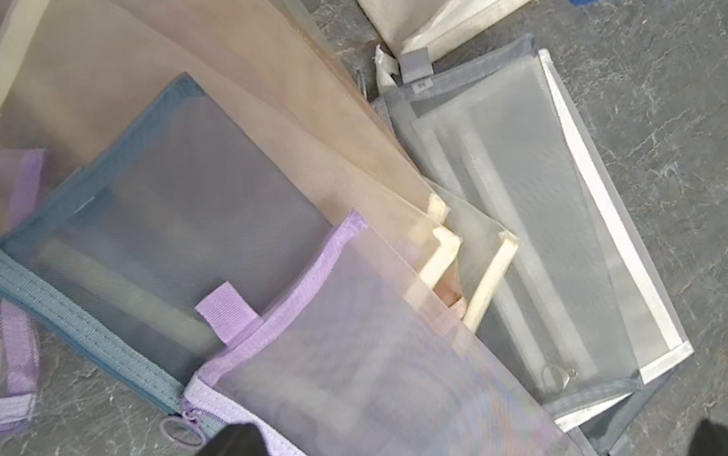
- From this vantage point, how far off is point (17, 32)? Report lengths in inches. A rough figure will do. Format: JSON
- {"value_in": 11}
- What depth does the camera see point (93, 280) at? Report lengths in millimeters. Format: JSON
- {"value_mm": 282}
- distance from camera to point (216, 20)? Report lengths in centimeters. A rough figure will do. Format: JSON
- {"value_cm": 29}
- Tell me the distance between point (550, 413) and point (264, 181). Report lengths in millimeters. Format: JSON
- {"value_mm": 220}
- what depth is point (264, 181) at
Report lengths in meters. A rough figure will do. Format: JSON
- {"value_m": 0.28}
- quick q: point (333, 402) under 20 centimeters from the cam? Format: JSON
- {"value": false}
